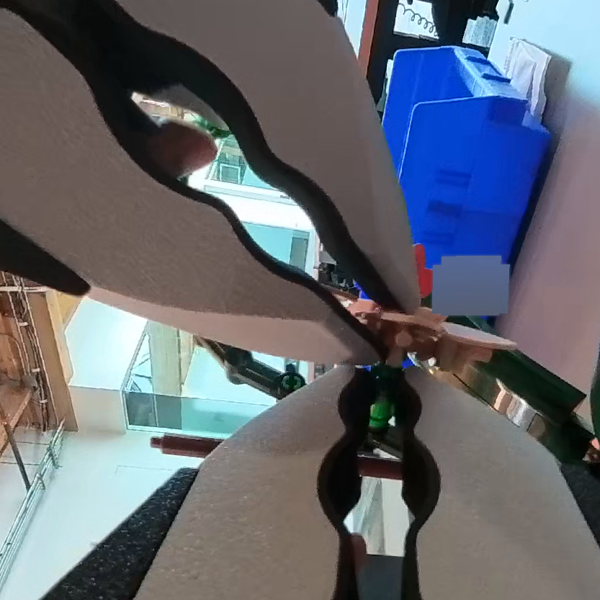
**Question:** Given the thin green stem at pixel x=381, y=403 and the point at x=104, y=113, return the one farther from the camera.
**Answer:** the thin green stem at pixel x=381, y=403

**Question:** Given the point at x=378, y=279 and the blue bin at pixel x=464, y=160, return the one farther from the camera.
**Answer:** the blue bin at pixel x=464, y=160

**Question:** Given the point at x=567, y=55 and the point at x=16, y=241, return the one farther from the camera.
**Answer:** the point at x=567, y=55

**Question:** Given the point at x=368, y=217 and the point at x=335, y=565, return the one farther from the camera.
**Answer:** the point at x=368, y=217

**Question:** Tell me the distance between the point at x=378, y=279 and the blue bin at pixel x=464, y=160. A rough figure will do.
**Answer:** 13 inches

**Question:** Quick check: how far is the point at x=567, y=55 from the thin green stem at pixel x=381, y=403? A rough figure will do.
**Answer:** 16 inches

